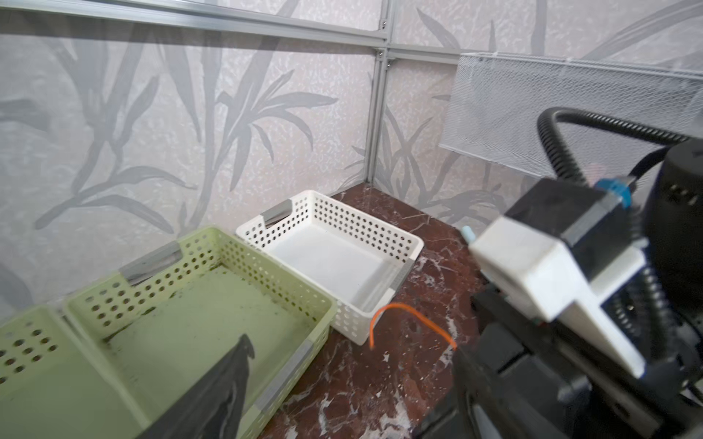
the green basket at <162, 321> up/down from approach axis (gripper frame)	down by 22.1 cm
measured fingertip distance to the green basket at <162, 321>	42.7 cm
